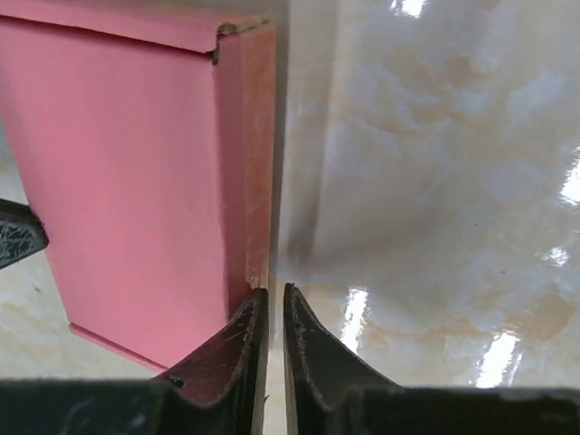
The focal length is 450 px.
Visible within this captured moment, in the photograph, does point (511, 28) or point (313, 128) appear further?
point (313, 128)

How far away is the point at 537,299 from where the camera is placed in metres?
0.127

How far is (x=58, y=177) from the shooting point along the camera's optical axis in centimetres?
13.7

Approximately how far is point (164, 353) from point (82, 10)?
11.4 centimetres

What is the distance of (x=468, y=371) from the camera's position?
150 millimetres

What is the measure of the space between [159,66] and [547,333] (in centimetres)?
13.0

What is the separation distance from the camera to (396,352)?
15.7 cm

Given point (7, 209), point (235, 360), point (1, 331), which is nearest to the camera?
point (235, 360)

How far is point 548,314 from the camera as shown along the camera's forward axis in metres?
0.128

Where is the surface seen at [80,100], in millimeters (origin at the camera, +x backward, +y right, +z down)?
(-116, -55, -30)

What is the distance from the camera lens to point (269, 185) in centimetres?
13.4

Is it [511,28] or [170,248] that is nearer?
[511,28]

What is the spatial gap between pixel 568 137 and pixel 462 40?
0.034 m

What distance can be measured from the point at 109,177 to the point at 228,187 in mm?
38

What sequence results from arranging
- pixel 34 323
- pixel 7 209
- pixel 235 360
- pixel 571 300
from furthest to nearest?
pixel 34 323 > pixel 7 209 > pixel 571 300 > pixel 235 360

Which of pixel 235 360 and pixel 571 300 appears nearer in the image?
pixel 235 360

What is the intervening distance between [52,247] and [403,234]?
0.402ft

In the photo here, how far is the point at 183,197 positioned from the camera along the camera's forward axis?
117mm

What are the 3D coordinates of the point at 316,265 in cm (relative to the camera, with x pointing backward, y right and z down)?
(-15.1, 0.9, 1.6)

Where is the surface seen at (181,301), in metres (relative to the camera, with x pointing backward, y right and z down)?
(-0.140, -0.035, 0.027)

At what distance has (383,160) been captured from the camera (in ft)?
0.405

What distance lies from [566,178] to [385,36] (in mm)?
56

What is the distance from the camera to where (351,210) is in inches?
5.32
